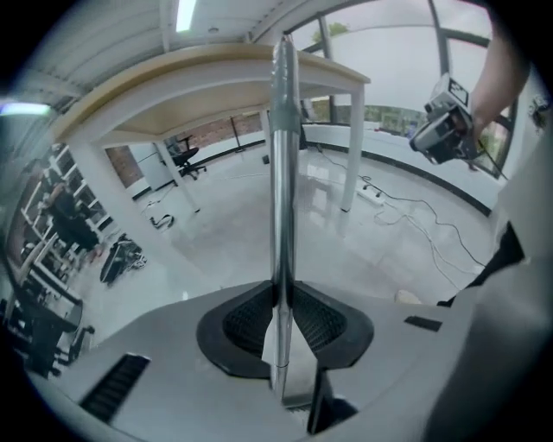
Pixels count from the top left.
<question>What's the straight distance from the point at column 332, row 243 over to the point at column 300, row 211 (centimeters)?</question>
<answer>Roughly 31.9 cm.</answer>
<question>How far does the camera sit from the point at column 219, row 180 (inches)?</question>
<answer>I'd estimate 62.3 in.</answer>
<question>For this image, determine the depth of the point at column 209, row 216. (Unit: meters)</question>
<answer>1.006 m, roughly.</answer>
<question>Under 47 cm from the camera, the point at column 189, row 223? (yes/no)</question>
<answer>no</answer>
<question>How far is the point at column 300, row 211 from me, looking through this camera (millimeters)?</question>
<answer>I'd say 877 mm.</answer>
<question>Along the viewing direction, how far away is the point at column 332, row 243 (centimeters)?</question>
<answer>65.2 cm, roughly.</answer>
